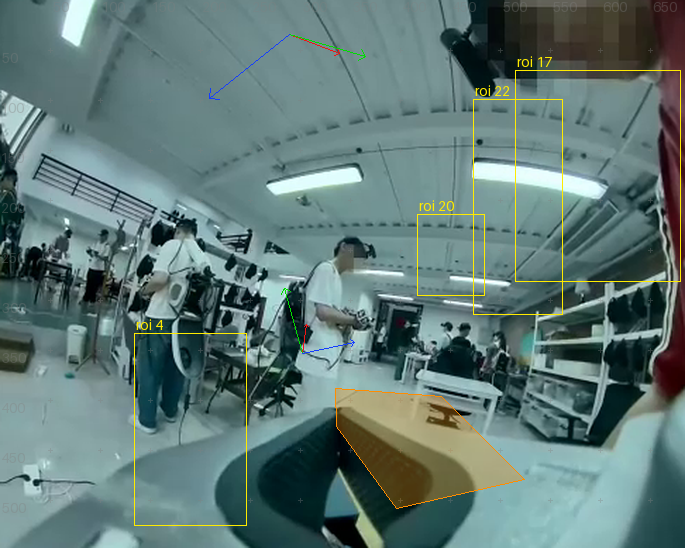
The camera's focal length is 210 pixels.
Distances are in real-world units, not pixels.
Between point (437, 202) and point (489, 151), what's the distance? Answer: 0.95 m
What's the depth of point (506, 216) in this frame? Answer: That's 2.32 m.
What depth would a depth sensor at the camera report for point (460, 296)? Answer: I'd say 4.09 m.
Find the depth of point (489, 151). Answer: Somewhere near 1.60 m.
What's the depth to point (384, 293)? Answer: It's 4.42 m away.
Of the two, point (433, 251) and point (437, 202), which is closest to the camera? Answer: Going with point (437, 202).
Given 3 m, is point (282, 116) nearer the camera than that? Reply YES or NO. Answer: YES.
